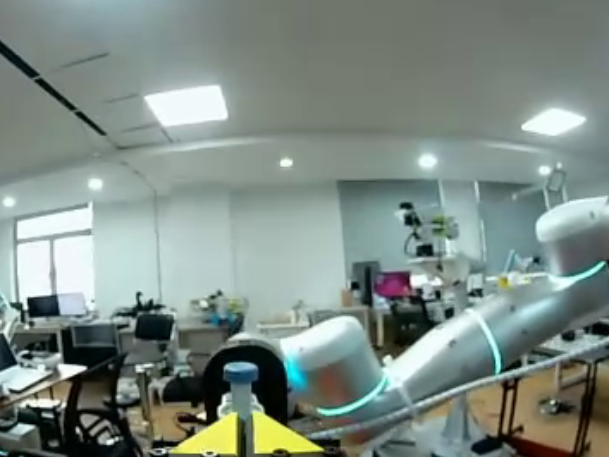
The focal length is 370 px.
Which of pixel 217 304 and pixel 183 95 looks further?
pixel 217 304

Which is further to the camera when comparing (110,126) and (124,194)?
(124,194)

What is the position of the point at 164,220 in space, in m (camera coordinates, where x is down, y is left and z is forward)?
(-0.135, 1.915, 4.781)

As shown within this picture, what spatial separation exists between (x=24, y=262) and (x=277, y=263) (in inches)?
158.86

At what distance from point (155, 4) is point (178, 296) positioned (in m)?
3.874

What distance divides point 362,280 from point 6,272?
5.566 metres

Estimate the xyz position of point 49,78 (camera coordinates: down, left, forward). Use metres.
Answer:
(-1.084, 1.613, 1.844)

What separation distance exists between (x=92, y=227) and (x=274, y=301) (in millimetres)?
2868

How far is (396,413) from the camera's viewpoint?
1.296 feet

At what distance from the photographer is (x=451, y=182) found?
5646mm

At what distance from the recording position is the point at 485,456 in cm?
163.6

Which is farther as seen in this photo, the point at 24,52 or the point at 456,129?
the point at 456,129

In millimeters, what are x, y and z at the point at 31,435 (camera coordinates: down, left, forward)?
(1283, 1693, 1546)

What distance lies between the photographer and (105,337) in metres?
4.320

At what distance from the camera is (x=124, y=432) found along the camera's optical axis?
4.092 feet

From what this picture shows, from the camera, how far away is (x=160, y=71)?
7.242 ft

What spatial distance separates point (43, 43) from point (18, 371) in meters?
1.886

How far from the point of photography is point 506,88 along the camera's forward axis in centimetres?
274.4

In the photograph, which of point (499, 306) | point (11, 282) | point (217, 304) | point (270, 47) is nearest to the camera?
point (499, 306)

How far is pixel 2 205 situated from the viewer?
149.19 inches

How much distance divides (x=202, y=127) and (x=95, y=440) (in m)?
2.877

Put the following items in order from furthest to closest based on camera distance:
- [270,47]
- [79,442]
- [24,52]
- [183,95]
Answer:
1. [183,95]
2. [270,47]
3. [24,52]
4. [79,442]

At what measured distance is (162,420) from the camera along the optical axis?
259.0 centimetres
